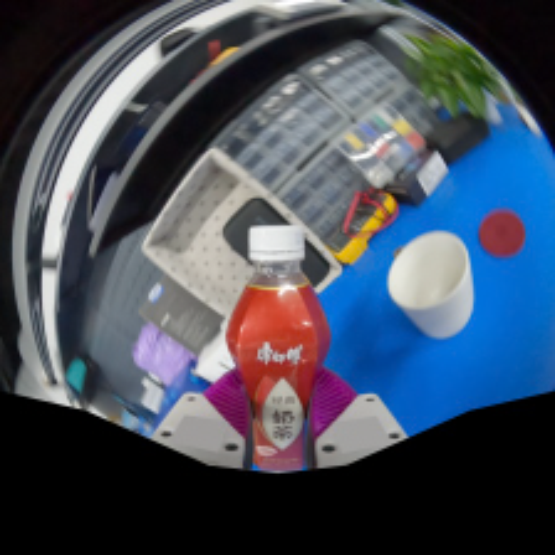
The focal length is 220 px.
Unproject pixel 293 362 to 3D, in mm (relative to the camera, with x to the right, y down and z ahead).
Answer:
(7, 41, 98)

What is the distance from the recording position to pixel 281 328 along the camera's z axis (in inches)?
3.74

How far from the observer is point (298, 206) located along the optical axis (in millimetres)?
472

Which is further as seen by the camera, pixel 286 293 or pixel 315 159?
pixel 315 159

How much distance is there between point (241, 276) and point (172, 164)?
0.34 m

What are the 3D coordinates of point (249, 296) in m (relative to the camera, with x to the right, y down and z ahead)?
(-0.014, 0.009, 0.101)

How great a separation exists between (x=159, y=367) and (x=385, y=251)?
668mm

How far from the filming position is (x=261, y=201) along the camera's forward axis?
1.257ft

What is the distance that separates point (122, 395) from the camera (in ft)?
3.43

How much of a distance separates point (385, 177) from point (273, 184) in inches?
9.71

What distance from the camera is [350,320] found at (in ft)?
1.07

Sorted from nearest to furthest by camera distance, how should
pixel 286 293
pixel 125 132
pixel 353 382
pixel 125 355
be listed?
pixel 286 293, pixel 353 382, pixel 125 132, pixel 125 355

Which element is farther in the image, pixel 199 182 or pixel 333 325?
pixel 199 182

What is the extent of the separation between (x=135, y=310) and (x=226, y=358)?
58.9 cm

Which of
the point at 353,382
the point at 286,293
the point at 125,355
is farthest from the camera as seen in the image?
the point at 125,355

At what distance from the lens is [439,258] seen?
0.18 meters

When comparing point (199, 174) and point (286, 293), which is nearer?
point (286, 293)

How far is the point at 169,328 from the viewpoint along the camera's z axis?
49.7 centimetres

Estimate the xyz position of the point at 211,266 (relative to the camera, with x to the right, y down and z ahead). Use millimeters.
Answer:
(-160, -24, 499)

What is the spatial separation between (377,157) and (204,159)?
13.82 inches

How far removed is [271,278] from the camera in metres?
0.10

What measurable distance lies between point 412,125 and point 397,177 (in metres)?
0.22

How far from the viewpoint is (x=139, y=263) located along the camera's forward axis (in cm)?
67.2
